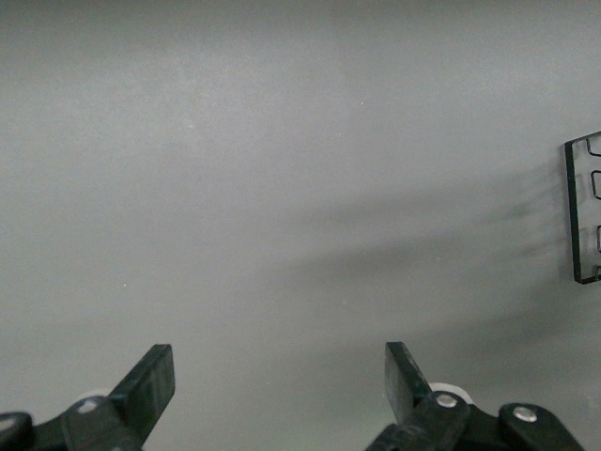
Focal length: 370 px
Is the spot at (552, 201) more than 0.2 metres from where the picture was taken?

Yes.

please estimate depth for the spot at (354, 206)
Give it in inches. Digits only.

20.6

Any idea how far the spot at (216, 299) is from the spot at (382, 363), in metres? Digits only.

0.284

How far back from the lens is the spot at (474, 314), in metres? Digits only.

0.576

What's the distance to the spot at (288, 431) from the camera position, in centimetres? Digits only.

60.2

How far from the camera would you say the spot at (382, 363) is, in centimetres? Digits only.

58.5

